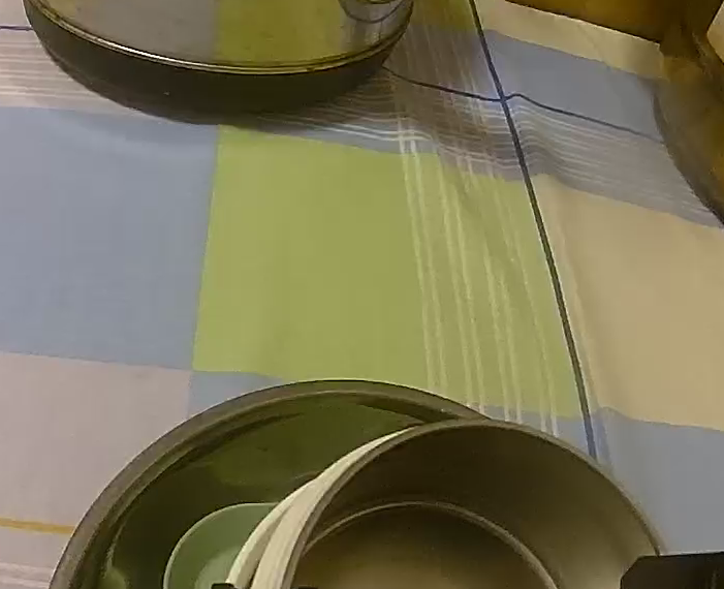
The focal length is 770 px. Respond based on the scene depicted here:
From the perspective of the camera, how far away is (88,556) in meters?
0.208

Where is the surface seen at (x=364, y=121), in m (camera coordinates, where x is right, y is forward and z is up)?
(0.002, 0.416, 0.095)

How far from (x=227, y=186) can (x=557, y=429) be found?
187 millimetres

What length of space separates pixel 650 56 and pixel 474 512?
0.479 m

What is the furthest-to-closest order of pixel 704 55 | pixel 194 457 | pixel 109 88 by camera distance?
1. pixel 704 55
2. pixel 109 88
3. pixel 194 457

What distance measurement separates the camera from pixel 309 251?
34.9 cm

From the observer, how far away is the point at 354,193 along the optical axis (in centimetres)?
37.9

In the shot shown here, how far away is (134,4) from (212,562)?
0.252 metres

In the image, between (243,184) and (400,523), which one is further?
(243,184)

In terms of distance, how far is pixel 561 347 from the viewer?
0.354 metres

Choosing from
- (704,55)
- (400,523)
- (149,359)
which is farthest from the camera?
(704,55)

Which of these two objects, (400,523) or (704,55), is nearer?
(400,523)

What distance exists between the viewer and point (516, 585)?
197 millimetres

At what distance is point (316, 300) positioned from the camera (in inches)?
13.13

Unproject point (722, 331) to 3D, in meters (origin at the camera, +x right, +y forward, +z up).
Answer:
(0.200, 0.393, -0.014)

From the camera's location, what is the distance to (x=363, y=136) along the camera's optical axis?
40.6cm

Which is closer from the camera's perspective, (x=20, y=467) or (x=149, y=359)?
(x=20, y=467)

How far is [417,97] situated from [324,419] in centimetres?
24.4

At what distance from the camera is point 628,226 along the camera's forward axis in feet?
1.383

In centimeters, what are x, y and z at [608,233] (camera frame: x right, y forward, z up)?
(13.7, 41.3, 3.7)

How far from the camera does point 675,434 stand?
0.341 m

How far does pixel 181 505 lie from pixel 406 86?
29.6 centimetres

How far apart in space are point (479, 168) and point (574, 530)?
260 millimetres
